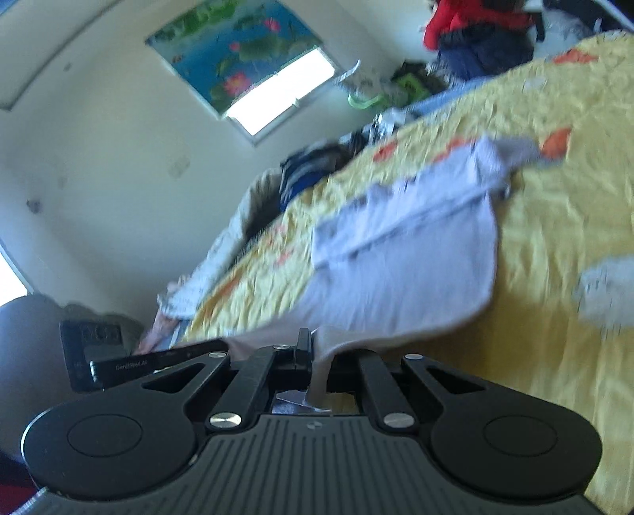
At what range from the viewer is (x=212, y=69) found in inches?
78.59

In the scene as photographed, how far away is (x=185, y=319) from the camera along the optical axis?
1174mm

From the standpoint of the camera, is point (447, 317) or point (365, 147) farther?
point (365, 147)

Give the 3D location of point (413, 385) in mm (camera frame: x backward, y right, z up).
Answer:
(-75, 28, -34)

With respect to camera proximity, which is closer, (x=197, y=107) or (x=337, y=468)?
(x=337, y=468)

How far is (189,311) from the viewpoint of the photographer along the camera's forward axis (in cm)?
113.8

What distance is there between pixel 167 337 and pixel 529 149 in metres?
1.458

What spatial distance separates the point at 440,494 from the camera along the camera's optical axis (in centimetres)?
3.5

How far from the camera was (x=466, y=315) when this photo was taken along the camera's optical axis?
0.701 ft

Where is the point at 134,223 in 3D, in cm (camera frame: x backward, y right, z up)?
(-208.5, -145.7, 34.1)

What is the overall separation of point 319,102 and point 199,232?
4.939ft

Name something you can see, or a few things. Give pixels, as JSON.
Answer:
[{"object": "window", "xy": [281, 95]}]

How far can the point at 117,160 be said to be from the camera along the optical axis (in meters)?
1.937

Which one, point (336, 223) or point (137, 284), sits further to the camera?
point (137, 284)

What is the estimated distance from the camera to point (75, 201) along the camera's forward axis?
1870 millimetres

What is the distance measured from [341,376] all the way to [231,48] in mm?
2791

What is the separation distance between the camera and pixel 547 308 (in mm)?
161

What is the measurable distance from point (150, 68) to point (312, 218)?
237.3 cm
